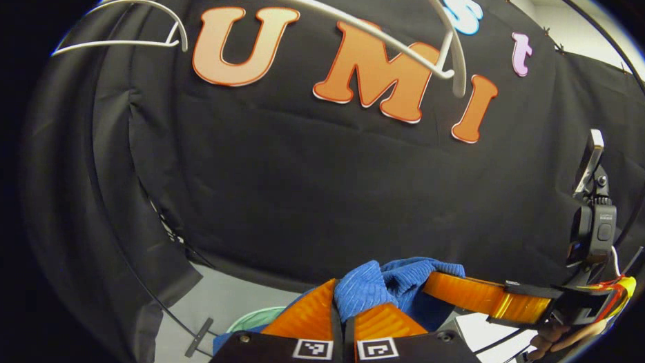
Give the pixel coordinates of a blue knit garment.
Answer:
(366,285)

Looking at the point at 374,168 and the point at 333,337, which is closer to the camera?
the point at 333,337

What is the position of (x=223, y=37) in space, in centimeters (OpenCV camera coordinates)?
(-30.2, -46.4, 45.8)

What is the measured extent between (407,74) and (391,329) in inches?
25.09

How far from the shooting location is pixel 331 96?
0.560m

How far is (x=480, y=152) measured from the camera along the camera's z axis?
612mm

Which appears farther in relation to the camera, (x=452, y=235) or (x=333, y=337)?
(x=452, y=235)

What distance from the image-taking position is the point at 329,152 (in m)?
0.638

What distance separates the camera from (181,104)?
55.7cm

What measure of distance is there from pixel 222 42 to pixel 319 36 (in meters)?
0.285

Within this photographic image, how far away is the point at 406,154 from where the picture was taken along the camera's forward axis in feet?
2.105

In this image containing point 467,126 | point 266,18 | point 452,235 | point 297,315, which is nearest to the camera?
point 297,315

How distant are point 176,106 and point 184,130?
0.310ft

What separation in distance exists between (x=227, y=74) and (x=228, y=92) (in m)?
0.065

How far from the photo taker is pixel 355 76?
20.77 inches

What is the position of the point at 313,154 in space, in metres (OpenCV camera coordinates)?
(-0.026, -0.090, 0.639)

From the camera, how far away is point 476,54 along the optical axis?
17.42 inches

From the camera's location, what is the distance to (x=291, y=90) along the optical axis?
554mm
